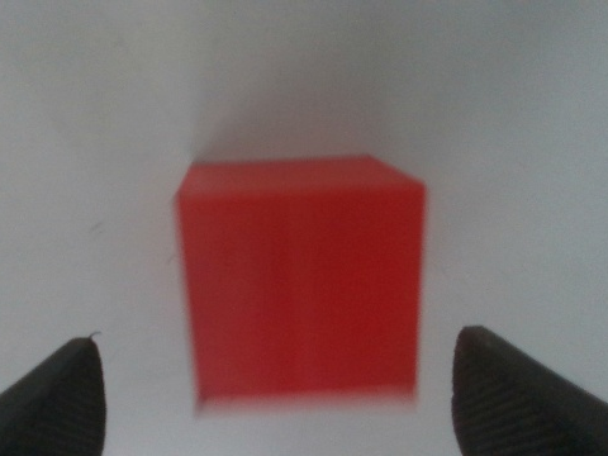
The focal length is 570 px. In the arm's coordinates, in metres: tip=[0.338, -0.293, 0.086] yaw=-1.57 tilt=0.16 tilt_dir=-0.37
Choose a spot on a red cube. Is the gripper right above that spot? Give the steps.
Red cube: at (297, 285)
Spot straight below the gripper: (275, 326)
Offset right in the image ≈ 0.005 m
Offset up in the image ≈ 0.010 m
Image right, in the arm's axes = (cos(yaw), sin(yaw)) = (cos(-1.57), sin(-1.57)) = (0.001, -1.000)
Image up, in the arm's axes = (-sin(yaw), cos(yaw)) = (1.000, 0.001)
Move = offset right · image right + offset up · image up = 0.005 · (0.001, -1.000) + 0.010 · (1.000, 0.001) = (0.010, -0.005) m
Target = tip + move = (0.338, -0.293) + (0.010, -0.005) = (0.348, -0.298) m
Length of the move = √(0.010² + (-0.005)²) = 0.011 m
Lined up (within 0.02 m)? 0.011 < 0.02, so yes
